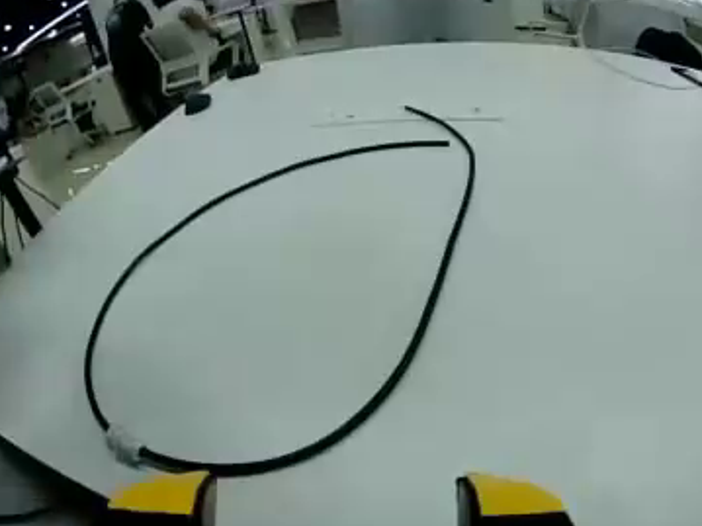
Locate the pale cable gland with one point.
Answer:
(120, 448)

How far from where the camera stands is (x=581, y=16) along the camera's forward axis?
1.79m

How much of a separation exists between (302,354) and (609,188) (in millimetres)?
367

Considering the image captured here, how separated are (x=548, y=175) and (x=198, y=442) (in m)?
0.43

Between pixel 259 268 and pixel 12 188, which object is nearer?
pixel 259 268

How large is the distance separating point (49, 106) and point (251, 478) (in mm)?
5244

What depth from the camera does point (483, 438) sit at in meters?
0.22

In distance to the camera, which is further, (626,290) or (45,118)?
(45,118)

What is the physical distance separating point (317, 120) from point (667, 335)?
1.909ft

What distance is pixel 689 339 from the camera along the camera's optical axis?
0.23 m

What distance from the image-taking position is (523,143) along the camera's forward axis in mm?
487

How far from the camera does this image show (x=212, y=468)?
0.750 feet

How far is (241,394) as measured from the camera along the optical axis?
27.2 cm

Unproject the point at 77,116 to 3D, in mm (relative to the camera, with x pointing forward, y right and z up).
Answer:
(3751, -3082, 1754)

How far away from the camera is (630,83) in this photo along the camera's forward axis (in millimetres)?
667

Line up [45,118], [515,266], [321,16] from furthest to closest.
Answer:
1. [45,118]
2. [321,16]
3. [515,266]

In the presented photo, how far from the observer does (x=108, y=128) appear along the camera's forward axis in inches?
152.04

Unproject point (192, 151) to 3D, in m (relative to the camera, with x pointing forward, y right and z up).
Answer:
(0.667, -0.274, 0.199)
